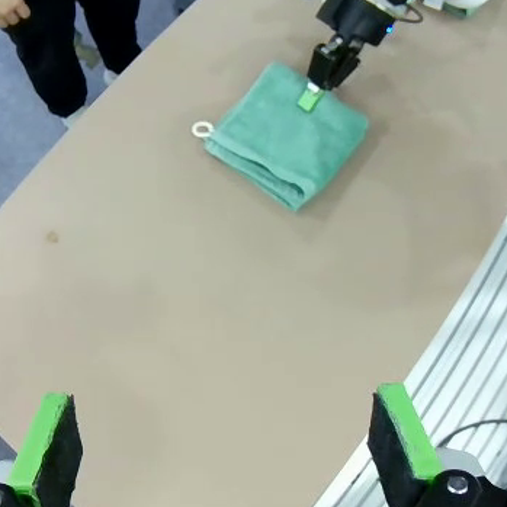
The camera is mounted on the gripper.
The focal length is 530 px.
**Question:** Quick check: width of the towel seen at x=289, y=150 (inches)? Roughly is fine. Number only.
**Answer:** 7

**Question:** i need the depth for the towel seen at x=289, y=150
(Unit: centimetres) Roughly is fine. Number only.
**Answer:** 72

